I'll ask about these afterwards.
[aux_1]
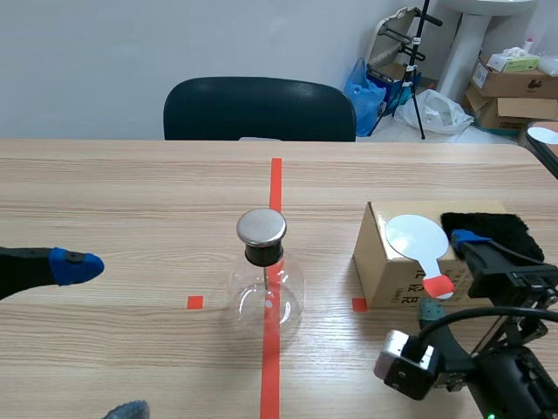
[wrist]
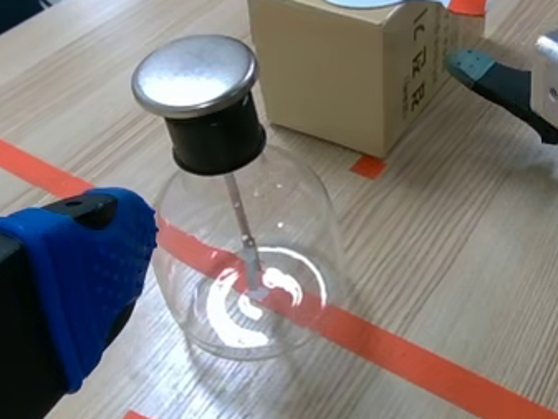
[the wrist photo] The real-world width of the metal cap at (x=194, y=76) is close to 4 cm.
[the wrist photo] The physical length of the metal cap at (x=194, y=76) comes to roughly 6 cm.
